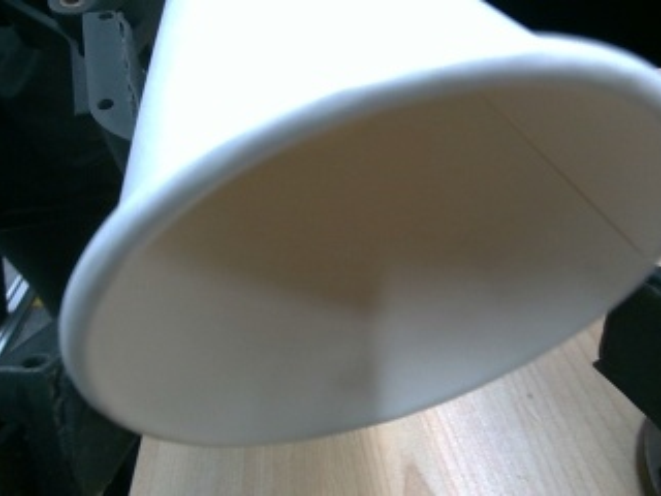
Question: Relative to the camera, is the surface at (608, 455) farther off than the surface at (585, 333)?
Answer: no

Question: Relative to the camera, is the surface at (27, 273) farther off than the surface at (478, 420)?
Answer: yes

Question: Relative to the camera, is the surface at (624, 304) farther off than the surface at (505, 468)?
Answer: no

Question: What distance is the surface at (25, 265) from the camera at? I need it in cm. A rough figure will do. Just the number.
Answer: 40

